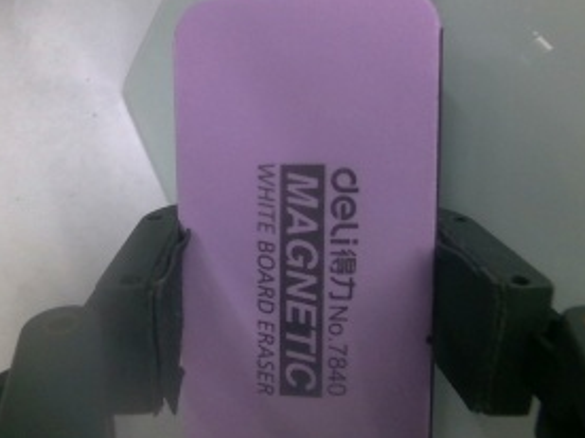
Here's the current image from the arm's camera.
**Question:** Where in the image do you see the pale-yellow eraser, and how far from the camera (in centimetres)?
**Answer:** I can't tell, because I don't see any pale-yellow eraser.

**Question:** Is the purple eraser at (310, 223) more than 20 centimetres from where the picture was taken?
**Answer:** No

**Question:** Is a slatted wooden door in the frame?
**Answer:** No

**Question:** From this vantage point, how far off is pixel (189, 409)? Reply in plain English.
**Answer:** Maybe 9.2 centimetres.

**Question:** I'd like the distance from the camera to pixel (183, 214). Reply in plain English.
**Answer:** Its depth is about 9.0 centimetres.

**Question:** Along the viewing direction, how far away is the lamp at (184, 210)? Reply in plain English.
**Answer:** This image doesn't seem to have a lamp in it.

